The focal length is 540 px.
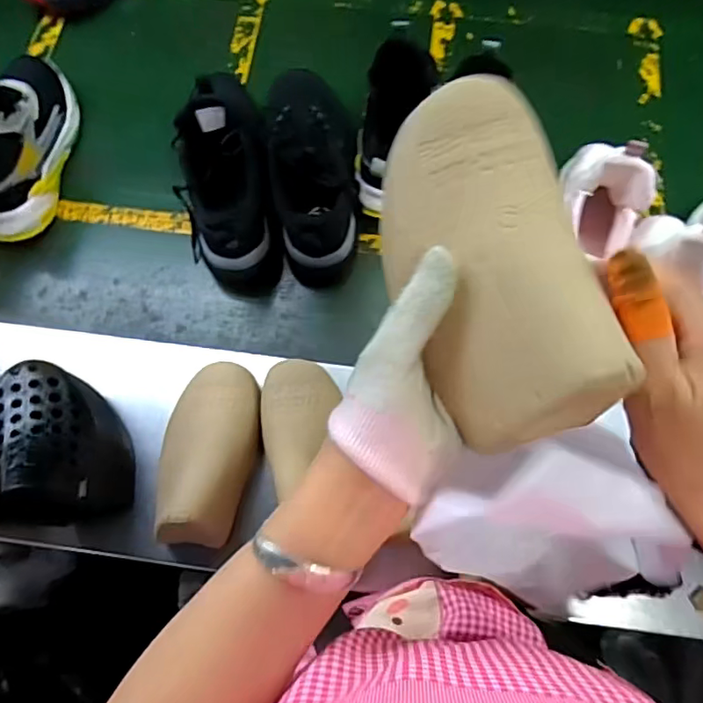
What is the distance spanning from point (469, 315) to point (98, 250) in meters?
0.598

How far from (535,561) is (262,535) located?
20.0 centimetres

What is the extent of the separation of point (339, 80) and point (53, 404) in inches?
23.58

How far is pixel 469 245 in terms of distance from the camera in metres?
0.265

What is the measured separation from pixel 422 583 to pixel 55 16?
0.919 metres

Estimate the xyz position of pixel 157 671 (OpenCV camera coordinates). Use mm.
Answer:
(-98, 162, 275)

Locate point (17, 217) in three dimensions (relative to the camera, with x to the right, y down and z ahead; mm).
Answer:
(-421, -169, 685)

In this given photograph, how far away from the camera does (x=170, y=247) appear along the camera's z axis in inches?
27.78

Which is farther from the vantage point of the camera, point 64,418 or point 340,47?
point 340,47

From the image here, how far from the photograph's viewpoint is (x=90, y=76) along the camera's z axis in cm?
77.7

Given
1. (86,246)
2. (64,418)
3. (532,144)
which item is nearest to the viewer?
(532,144)

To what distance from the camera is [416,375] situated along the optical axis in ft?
0.874

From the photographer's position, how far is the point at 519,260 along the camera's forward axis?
0.817 ft

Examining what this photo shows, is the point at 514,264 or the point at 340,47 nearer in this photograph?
the point at 514,264

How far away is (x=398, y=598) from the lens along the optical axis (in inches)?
15.76

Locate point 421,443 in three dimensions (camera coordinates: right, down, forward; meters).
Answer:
(0.034, 0.045, 0.266)

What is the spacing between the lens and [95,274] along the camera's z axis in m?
0.694

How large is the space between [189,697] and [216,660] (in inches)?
0.81

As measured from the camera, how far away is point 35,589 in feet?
2.614

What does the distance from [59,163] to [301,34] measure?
1.309ft

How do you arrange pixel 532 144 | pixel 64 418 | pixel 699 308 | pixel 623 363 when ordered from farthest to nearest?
pixel 64 418 → pixel 532 144 → pixel 699 308 → pixel 623 363

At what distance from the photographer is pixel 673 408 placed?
0.232 meters

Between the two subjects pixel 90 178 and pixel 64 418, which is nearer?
pixel 64 418
